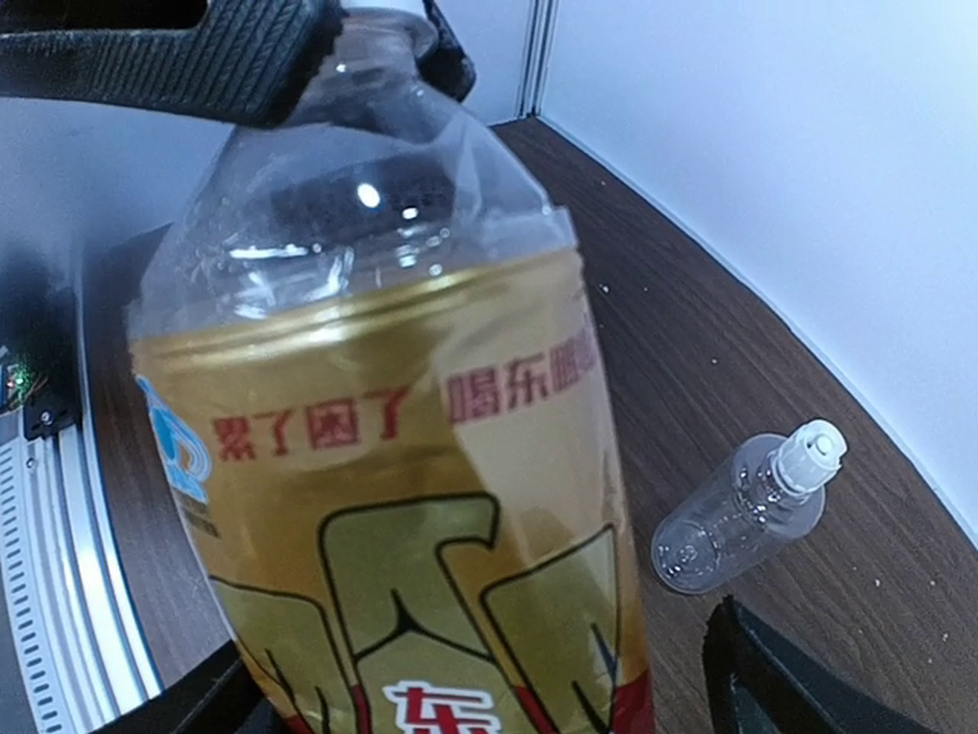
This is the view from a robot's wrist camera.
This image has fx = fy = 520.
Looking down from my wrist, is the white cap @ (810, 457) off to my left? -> No.
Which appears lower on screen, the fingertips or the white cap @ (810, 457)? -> The fingertips.
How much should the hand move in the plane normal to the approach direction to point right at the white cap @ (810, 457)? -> Right by 157 mm, down by 47 mm.
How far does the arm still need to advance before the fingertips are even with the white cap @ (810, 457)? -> 127 mm.
